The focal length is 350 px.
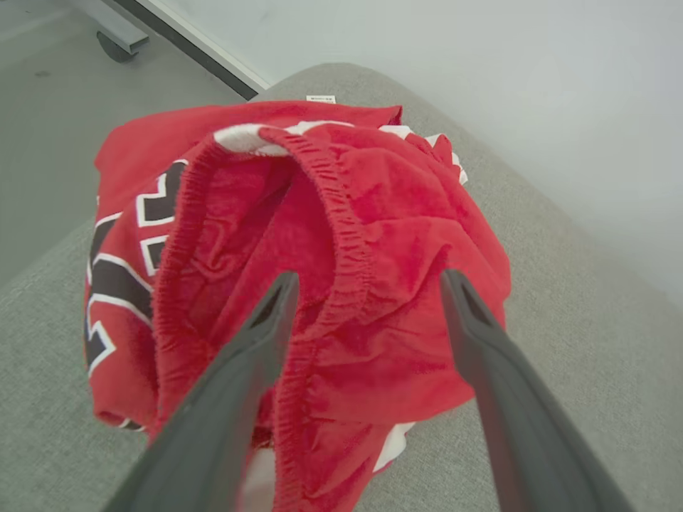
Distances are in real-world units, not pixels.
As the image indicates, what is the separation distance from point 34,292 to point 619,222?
0.614m

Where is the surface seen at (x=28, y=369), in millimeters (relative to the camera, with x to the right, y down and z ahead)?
(-161, 58, 179)

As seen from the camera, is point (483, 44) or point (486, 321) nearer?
point (486, 321)

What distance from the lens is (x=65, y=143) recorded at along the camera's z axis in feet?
2.040

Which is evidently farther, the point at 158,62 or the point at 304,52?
the point at 158,62

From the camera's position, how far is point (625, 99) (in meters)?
0.350

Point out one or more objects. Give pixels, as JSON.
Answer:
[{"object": "gathered elastic waistband", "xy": [338, 212]}]

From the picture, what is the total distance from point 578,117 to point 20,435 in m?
0.549

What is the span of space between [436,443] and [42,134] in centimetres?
78.0

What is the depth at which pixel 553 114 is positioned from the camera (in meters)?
0.397

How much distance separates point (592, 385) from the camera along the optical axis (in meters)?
0.251

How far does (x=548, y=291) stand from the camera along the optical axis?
285 millimetres

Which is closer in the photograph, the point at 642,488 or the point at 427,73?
the point at 642,488

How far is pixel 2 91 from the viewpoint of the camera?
24.82 inches

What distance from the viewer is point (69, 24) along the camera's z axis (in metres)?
0.712

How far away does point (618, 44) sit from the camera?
323 mm

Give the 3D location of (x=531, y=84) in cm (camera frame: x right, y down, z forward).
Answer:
(22.1, -20.1, 38.7)

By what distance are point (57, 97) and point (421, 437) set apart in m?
0.829
